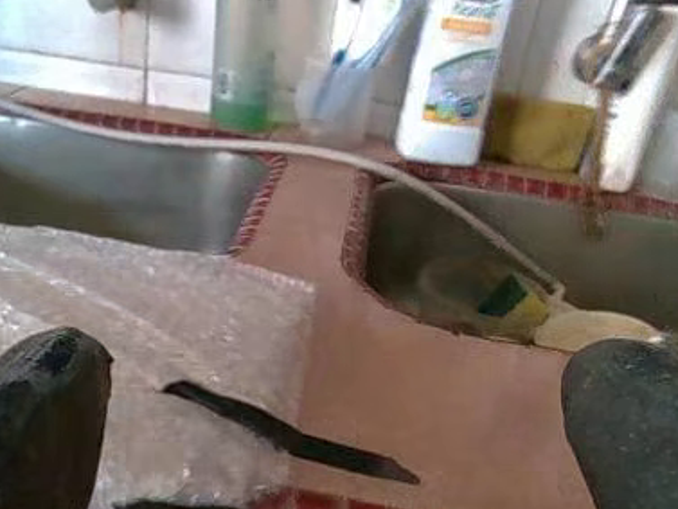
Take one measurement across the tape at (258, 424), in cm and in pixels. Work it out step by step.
True size ≈ 10.6 cm
Opposite edges: (165, 388), (406, 483)
Apparent size = sqrt((406 - 165)^2 + (483 - 388)^2) = 259 px
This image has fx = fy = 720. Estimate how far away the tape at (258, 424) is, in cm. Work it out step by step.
Distance = focal length * true size / apparent size = 720 * 10.6 / 259 = 29.5 cm
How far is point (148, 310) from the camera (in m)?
0.344
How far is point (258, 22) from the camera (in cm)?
67.9
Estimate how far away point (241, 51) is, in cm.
69.0
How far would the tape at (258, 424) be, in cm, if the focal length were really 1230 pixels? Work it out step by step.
Distance = focal length * true size / apparent size = 1230 * 10.6 / 259 = 50.3 cm
